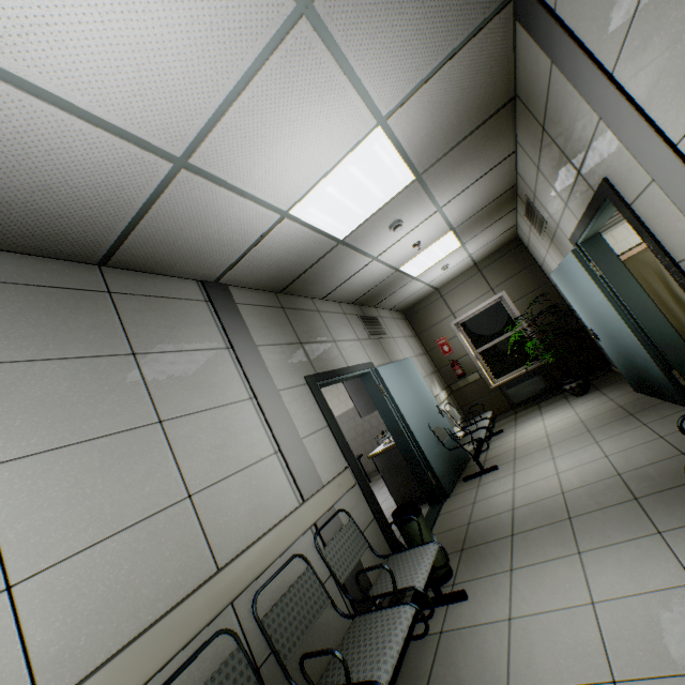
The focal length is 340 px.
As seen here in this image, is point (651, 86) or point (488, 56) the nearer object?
point (651, 86)

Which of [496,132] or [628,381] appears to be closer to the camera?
[496,132]

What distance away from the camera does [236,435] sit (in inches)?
100.0

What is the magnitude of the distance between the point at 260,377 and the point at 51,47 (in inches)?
90.0

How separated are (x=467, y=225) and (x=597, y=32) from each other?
12.0ft

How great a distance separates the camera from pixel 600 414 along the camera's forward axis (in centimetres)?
476

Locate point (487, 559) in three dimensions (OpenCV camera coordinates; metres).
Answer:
(1.23, 1.84, 2.91)

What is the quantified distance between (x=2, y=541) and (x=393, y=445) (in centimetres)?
444

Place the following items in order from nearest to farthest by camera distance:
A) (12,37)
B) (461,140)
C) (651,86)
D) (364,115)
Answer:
(12,37), (651,86), (364,115), (461,140)

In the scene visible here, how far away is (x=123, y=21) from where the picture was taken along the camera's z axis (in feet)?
4.34

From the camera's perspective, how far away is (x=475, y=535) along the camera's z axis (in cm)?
339

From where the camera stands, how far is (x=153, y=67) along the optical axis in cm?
150

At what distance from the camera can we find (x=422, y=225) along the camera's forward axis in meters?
4.42

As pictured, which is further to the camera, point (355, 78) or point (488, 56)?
point (488, 56)

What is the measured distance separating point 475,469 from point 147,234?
17.3 feet

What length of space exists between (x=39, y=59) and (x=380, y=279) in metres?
4.60

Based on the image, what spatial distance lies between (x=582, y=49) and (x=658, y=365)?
331 cm

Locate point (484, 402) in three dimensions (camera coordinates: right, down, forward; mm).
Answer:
(3232, 1378, 7805)

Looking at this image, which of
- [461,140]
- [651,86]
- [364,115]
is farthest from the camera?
[461,140]

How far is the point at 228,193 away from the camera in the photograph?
2350 mm

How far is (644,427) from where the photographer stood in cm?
371

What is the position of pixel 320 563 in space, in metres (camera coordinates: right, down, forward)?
(-0.16, 1.63, 2.52)

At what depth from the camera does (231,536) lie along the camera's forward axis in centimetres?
210
